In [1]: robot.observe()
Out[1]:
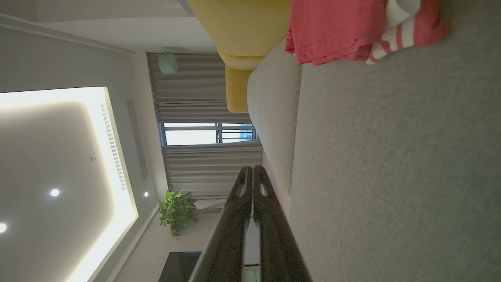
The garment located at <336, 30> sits 0.17 m from the camera.
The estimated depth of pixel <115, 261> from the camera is 2.69 m.
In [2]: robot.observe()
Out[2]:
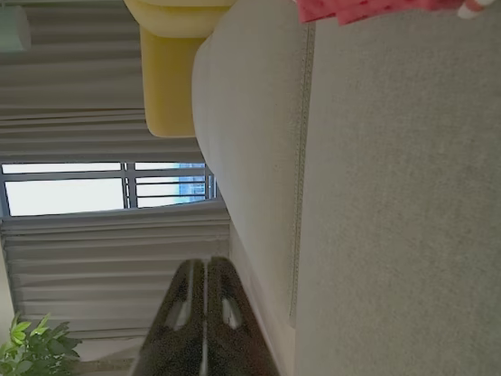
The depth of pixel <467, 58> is 0.18 m.
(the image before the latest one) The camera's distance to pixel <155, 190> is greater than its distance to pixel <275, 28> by 3.42 m.
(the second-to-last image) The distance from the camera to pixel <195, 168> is 4.03 m.
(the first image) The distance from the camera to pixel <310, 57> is 0.21 m.
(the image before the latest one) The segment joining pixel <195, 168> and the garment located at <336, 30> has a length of 4.07 m.
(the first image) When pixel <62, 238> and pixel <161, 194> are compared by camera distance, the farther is pixel <161, 194>.
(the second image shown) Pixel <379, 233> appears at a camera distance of 0.24 m.
